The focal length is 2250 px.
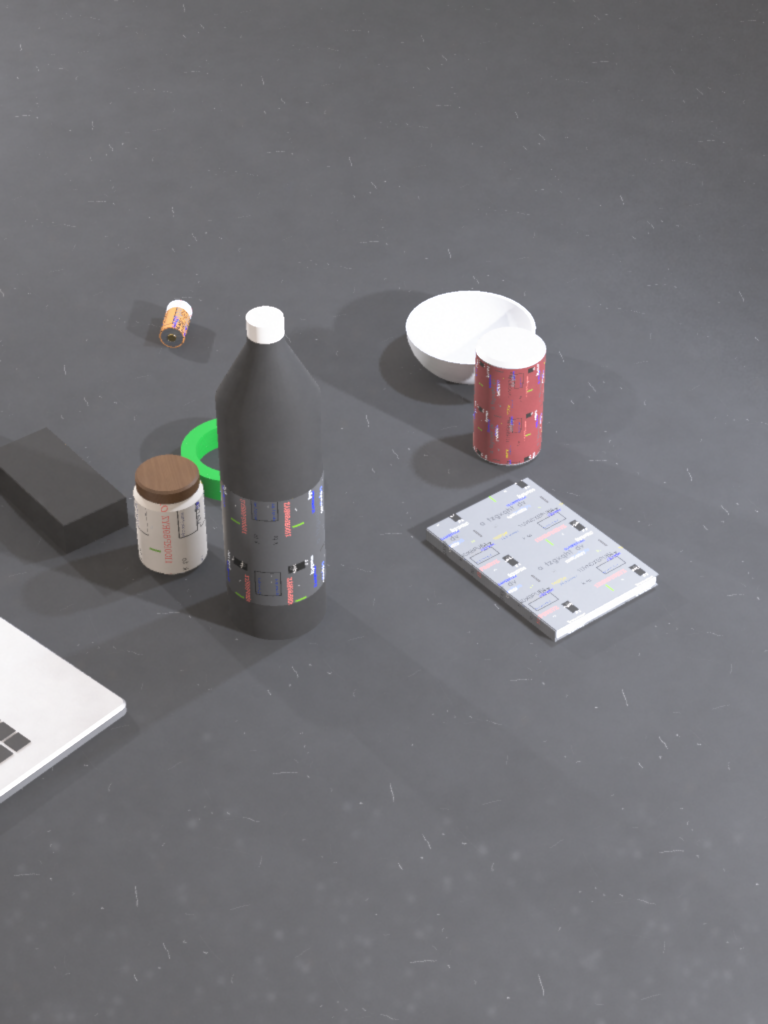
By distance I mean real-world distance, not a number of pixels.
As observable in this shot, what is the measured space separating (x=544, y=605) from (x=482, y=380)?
247 millimetres

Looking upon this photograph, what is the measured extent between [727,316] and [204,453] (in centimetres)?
58.6

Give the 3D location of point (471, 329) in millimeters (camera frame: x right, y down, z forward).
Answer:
(90, -189, 2330)

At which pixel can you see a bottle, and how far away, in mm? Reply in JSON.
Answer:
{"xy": [272, 485], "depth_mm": 1871}

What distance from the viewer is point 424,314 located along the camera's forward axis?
2310mm

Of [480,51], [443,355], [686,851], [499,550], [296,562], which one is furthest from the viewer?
[480,51]

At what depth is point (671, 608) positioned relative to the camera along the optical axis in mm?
2010

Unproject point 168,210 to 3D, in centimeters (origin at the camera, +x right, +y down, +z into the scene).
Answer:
(-24.3, -34.0, 254.3)

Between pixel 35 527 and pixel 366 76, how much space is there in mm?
932

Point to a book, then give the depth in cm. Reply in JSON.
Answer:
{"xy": [541, 558], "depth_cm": 204.5}

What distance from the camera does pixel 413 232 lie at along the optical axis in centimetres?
250.4

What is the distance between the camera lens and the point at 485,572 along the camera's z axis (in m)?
2.030

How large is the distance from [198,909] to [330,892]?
0.103 meters

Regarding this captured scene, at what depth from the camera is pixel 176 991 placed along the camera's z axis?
167.6cm

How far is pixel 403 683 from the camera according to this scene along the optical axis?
1.935 m

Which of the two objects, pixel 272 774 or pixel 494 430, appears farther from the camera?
pixel 494 430

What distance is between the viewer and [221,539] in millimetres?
2088

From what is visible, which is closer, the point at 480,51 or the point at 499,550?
the point at 499,550

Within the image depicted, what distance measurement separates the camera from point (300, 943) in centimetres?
171.2
